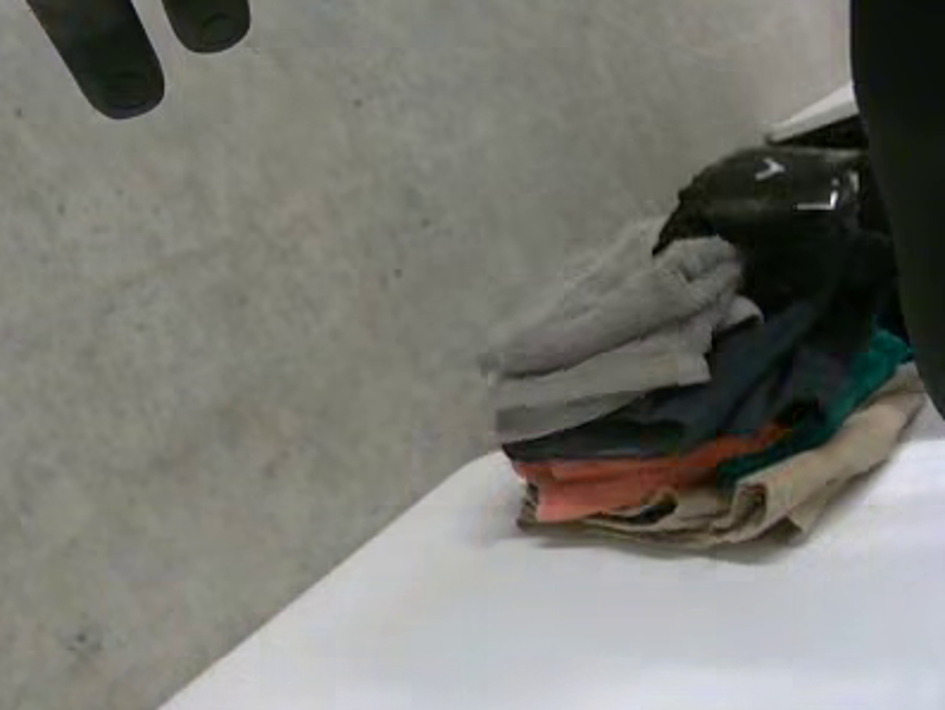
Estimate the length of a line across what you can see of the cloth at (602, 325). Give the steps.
Real size ≈ 17.9 cm
Edge pixels: (481, 367), (738, 280)
Apparent size = sqrt((738 - 481)^2 + (367 - 280)^2) = 271 px
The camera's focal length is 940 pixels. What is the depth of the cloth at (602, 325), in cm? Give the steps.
Depth = focal length * real size / apparent size = 940 * 17.9 / 271 = 62.1 cm
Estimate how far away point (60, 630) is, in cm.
65.2
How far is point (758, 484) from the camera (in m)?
0.52
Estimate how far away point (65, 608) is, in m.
0.66
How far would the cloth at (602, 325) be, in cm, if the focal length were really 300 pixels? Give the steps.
Depth = focal length * real size / apparent size = 300 * 17.9 / 271 = 19.8 cm
